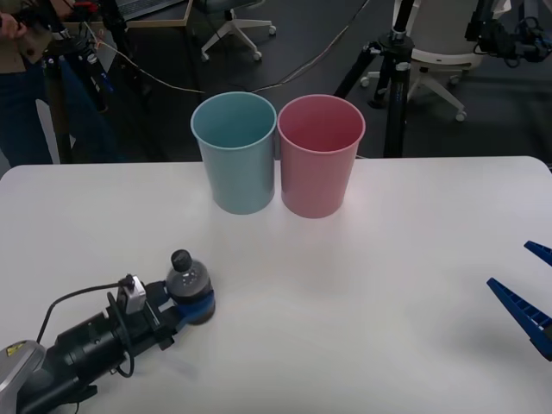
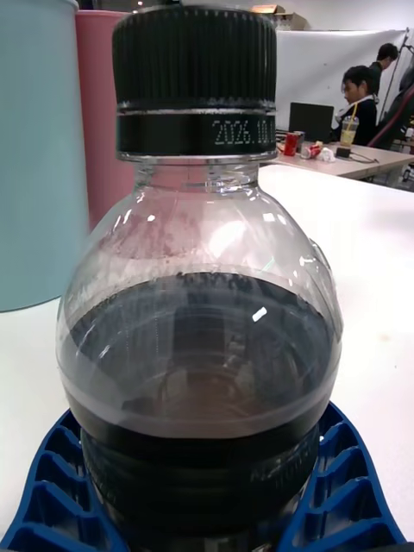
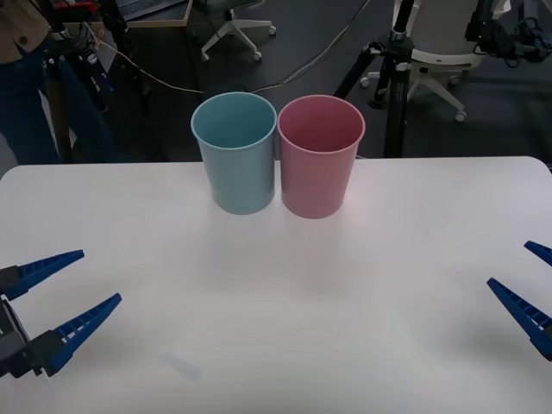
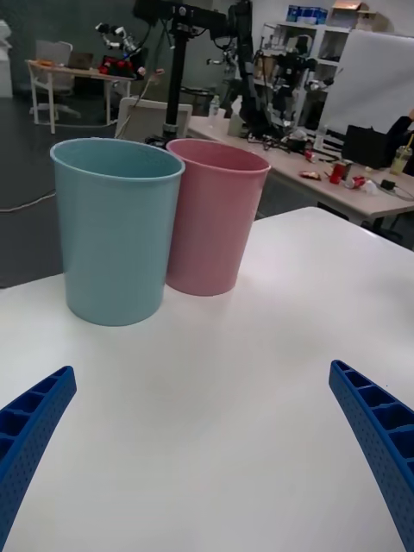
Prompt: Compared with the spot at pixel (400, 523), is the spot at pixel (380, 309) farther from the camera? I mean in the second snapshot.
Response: yes

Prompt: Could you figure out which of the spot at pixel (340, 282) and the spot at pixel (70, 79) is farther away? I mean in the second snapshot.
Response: the spot at pixel (340, 282)

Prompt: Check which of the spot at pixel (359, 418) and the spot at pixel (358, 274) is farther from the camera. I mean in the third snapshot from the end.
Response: the spot at pixel (358, 274)

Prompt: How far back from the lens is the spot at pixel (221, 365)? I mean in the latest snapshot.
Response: 460 mm

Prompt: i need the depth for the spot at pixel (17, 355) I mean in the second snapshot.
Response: 239 mm

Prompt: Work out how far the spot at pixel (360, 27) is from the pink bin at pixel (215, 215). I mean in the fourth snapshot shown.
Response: 7197 mm

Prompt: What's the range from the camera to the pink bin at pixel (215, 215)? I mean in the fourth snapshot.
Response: 493 mm

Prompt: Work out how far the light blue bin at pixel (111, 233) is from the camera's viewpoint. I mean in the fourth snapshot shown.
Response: 399 mm

